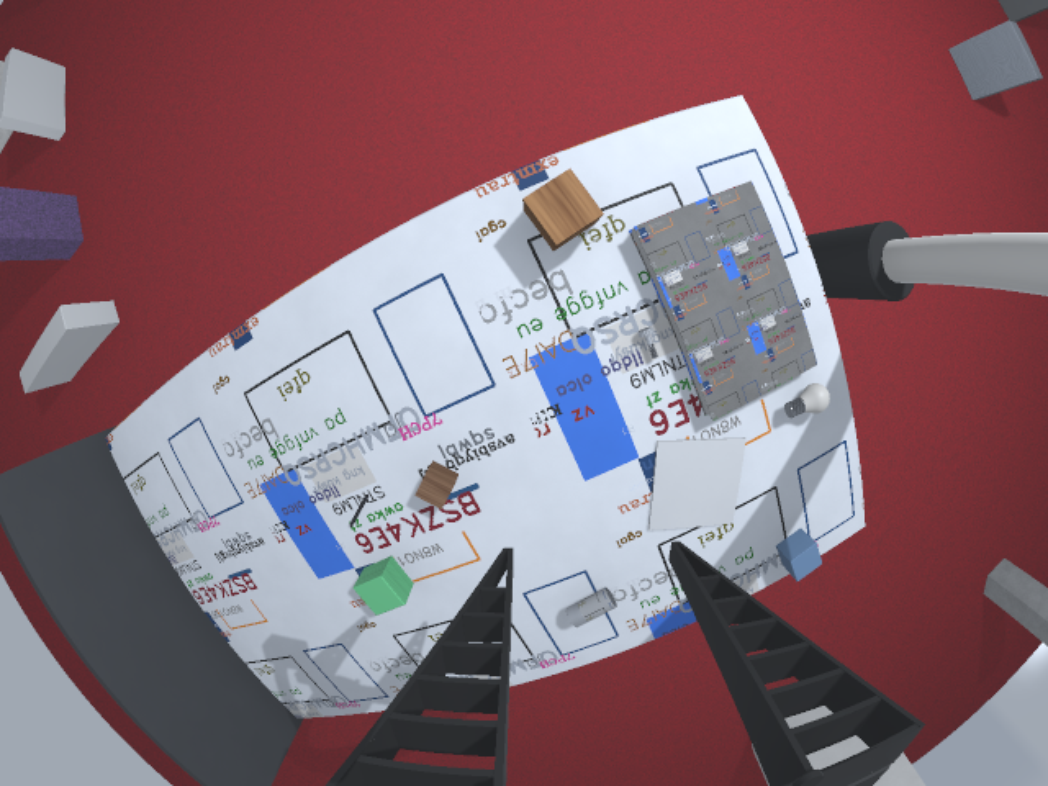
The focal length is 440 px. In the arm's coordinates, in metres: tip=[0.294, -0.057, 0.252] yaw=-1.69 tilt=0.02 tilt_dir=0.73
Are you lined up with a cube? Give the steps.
Cube: pixel (438, 485)
Where the gripper would land: (553, 394)
Gap right in the picture ~ -0.104 m
Gap up in the picture ~ -0.078 m
Picture right, in the arm's axes = (cos(yaw), sin(yaw)) = (cos(-1.69), sin(-1.69)) = (-0.119, -0.993)
Picture up, in the arm's axes = (-sin(yaw), cos(yaw)) = (0.993, -0.119)
Move = gap right * picture right + gap up * picture up = -0.104 * (-0.119, -0.993) + (-0.078) * (0.993, -0.119) = (-0.065, 0.113) m
New position = tip + move = (0.294, -0.057) + (-0.065, 0.113) = (0.229, 0.056) m
Length of the move = sqrt((-0.065)**2 + 0.113**2) = 0.130 m
Lined up (within 0.02 m)? 0.130 >= 0.02, so no
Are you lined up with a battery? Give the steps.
Battery: pixel (591, 608)
Where the gripper would land: (553, 394)
Gap right in the picture ~ 0.045 m
Gap up in the picture ~ -0.225 m
Picture right, in the arm's axes = (cos(yaw), sin(yaw)) = (cos(-1.69), sin(-1.69)) = (-0.119, -0.993)
Picture up, in the arm's axes = (-sin(yaw), cos(yaw)) = (0.993, -0.119)
Move = gap right * picture right + gap up * picture up = 0.045 * (-0.119, -0.993) + (-0.225) * (0.993, -0.119) = (-0.229, -0.018) m
New position = tip + move = (0.294, -0.057) + (-0.229, -0.018) = (0.065, -0.075) m
Length of the move = sqrt((-0.229)**2 + (-0.018)**2) = 0.230 m
Lined up (within 0.02 m)? 0.230 >= 0.02, so no
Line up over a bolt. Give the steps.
Bolt: pixel (649, 341)
Where the gripper would land: (553, 394)
Gap right in the picture ~ 0.085 m
Gap up in the picture ~ 0.052 m
Picture right, in the arm's axes = (cos(yaw), sin(yaw)) = (cos(-1.69), sin(-1.69)) = (-0.119, -0.993)
Picture up, in the arm's axes = (-sin(yaw), cos(yaw)) = (0.993, -0.119)
Move = gap right * picture right + gap up * picture up = 0.085 * (-0.119, -0.993) + 0.052 * (0.993, -0.119) = (0.042, -0.091) m
New position = tip + move = (0.294, -0.057) + (0.042, -0.091) = (0.336, -0.148) m
Length of the move = sqrt(0.042**2 + (-0.091)**2) = 0.100 m
Lined up before moving (within 0.02 m)? 0.100 >= 0.02, so no
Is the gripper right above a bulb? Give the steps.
Bulb: pixel (809, 402)
Where the gripper would land: (553, 394)
Gap right in the picture ~ 0.257 m
Gap up in the picture ~ -0.001 m
Picture right, in the arm's axes = (cos(yaw), sin(yaw)) = (cos(-1.69), sin(-1.69)) = (-0.119, -0.993)
Picture up, in the arm's axes = (-sin(yaw), cos(yaw)) = (0.993, -0.119)
Move = gap right * picture right + gap up * picture up = 0.257 * (-0.119, -0.993) + (-0.001) * (0.993, -0.119) = (-0.032, -0.255) m
New position = tip + move = (0.294, -0.057) + (-0.032, -0.255) = (0.262, -0.312) m
Length of the move = sqrt((-0.032)**2 + (-0.255)**2) = 0.257 m
Lined up (within 0.02 m)? 0.257 >= 0.02, so no
